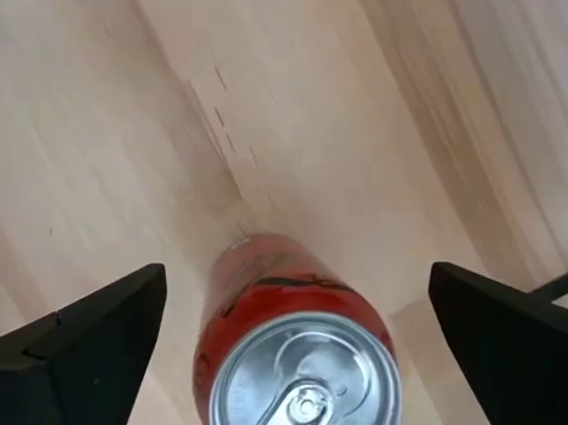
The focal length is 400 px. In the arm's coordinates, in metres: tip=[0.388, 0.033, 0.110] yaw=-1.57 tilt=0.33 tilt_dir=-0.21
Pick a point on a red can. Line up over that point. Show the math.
Red can: pixel (287, 351)
Going straight down, the gripper lands at: (297, 266)
Offset right in the picture: about -0.005 m
Offset up in the picture: about -0.020 m
Picture right, in the arm's axes = (cos(yaw), sin(yaw)) = (cos(-1.57), sin(-1.57)) = (0.001, -1.000)
Picture up, in the arm's axes = (-sin(yaw), cos(yaw)) = (1.000, 0.001)
Move = offset right * picture right + offset up * picture up = -0.005 * (0.001, -1.000) + (-0.020) * (1.000, 0.001) = (-0.020, 0.005) m
Target = tip + move = (0.388, 0.033) + (-0.020, 0.005) = (0.368, 0.038) m
Distance to move = sqrt((-0.020)^2 + 0.005^2) = 0.021 m
Already lined up (within 0.02 m)? 0.021 >= 0.02, so no
